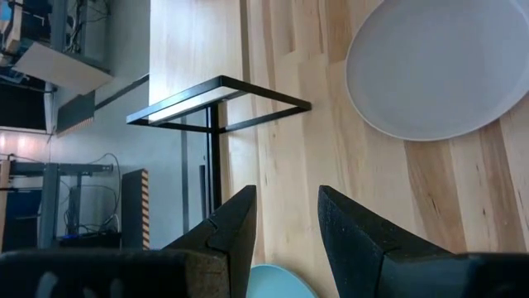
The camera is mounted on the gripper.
Does the white plate at pixel <438, 69> sit on the left-hand side of the gripper in this picture?
[A] No
[B] Yes
Answer:
[A] No
Along the gripper's pointing direction, how far is the fingertip plane from the pale blue plate at pixel <274, 282>?
[A] 220 mm
[B] 416 mm
[C] 61 mm
[D] 116 mm
Answer:
[A] 220 mm
How far to go forward till I'm level with the white plate at pixel <438, 69>?
[A] 217 mm
[B] 108 mm
Answer:
[A] 217 mm
